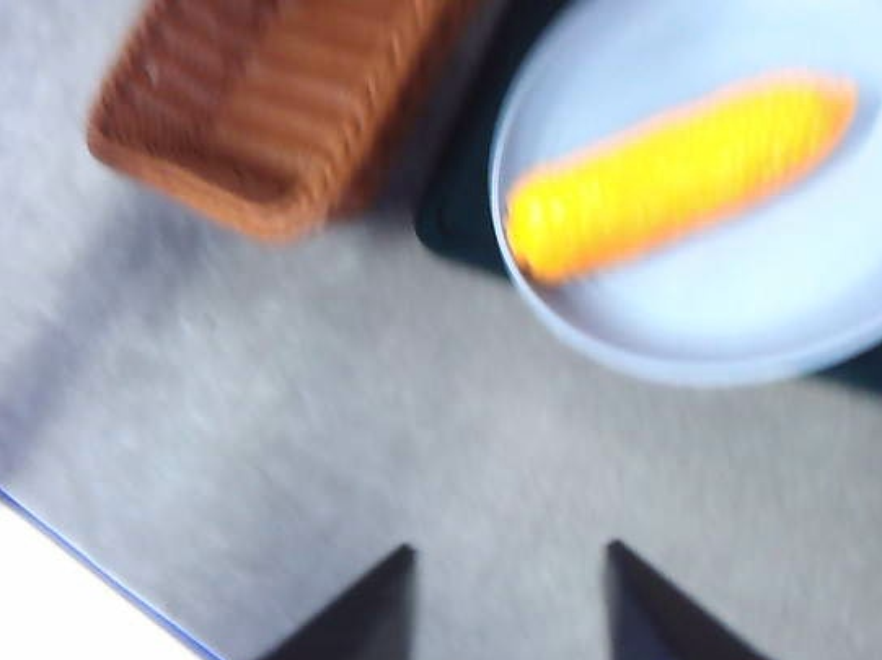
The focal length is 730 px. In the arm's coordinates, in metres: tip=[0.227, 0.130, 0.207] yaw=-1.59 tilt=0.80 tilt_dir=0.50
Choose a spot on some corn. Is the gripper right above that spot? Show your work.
Corn: at (682, 170)
Going straight down, the gripper lands at: (723, 598)
Offset right in the picture ≈ 0.006 m (as if seen from straight overhead; perspective puts the point's pixel left of the landing spot)
Offset up in the picture ≈ 0.154 m
Picture right, in the arm's axes = (cos(yaw), sin(yaw)) = (cos(-1.59), sin(-1.59)) = (-0.019, -1.000)
Picture up, in the arm's axes = (-sin(yaw), cos(yaw)) = (1.000, -0.019)
Move = offset right * picture right + offset up * picture up = 0.006 * (-0.019, -1.000) + 0.154 * (1.000, -0.019) = (0.154, -0.009) m
Target = tip + move = (0.227, 0.130) + (0.154, -0.009) = (0.381, 0.121) m
Length of the move = sqrt(0.154^2 + (-0.009)^2) = 0.154 m
Lined up (within 0.02 m)? 0.154 >= 0.02, so no
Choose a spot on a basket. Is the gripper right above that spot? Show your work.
Basket: at (274, 98)
Going straight down, the gripper lands at: (723, 598)
Offset right in the picture ≈ -0.227 m
Offset up in the picture ≈ 0.279 m
Picture right, in the arm's axes = (cos(yaw), sin(yaw)) = (cos(-1.59), sin(-1.59)) = (-0.019, -1.000)
Picture up, in the arm's axes = (-sin(yaw), cos(yaw)) = (1.000, -0.019)
Move = offset right * picture right + offset up * picture up = -0.227 * (-0.019, -1.000) + 0.279 * (1.000, -0.019) = (0.283, 0.222) m
Target = tip + move = (0.227, 0.130) + (0.283, 0.222) = (0.510, 0.352) m
Length of the move = sqrt(0.283^2 + 0.222^2) = 0.360 m
Lined up (within 0.02 m)? 0.360 >= 0.02, so no
